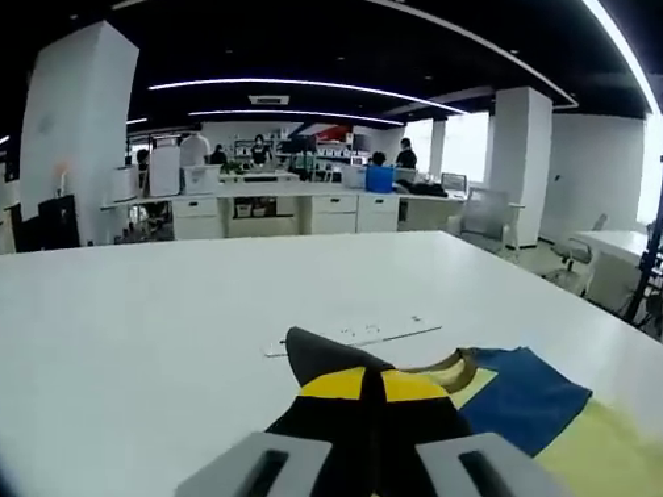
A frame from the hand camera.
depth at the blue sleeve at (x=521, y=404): 0.24 m
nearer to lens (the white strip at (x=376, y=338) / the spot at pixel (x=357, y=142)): the white strip at (x=376, y=338)
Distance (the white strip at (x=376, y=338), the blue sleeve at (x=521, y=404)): 0.24 m
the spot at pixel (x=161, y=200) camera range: 1.86 m
